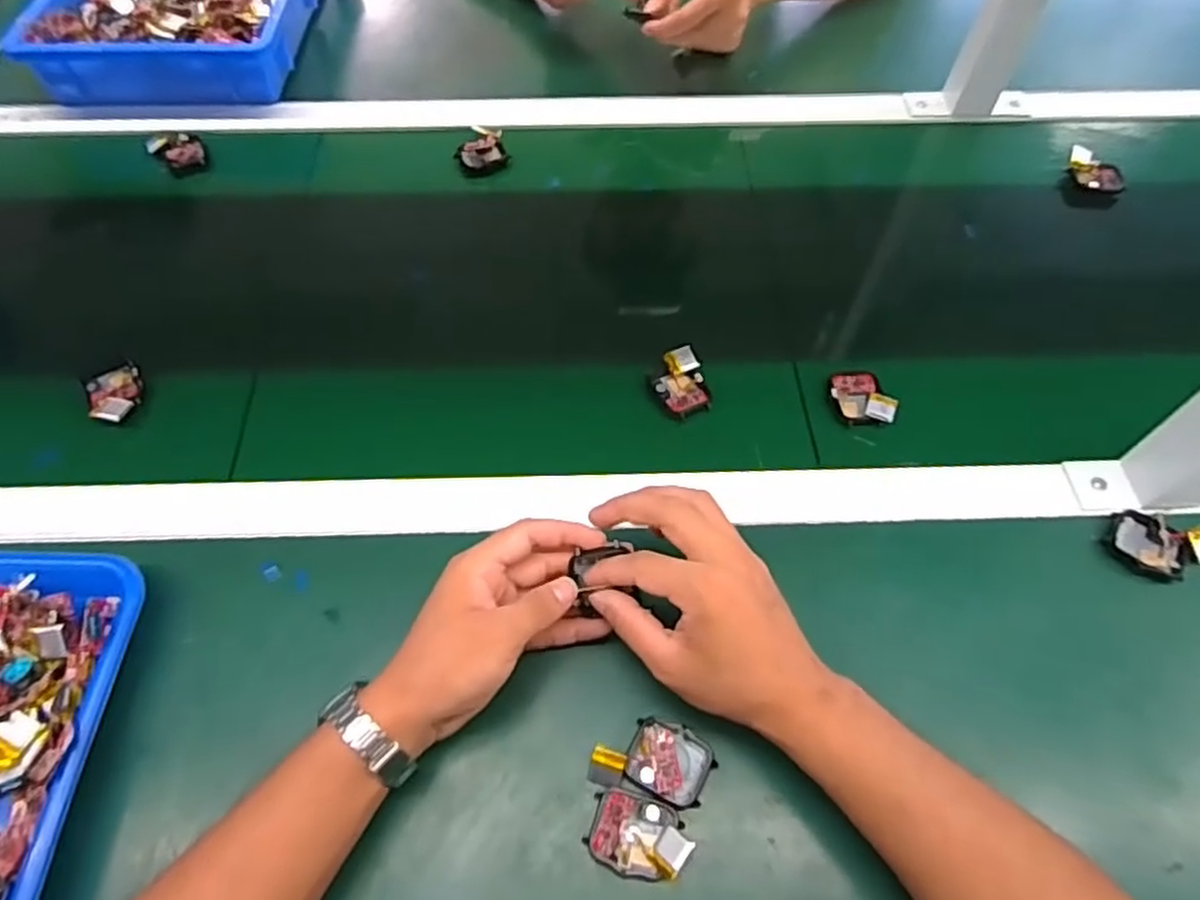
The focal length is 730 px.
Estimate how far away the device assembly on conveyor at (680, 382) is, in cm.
54.1
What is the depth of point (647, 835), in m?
0.378
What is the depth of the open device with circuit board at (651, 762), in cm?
40.5
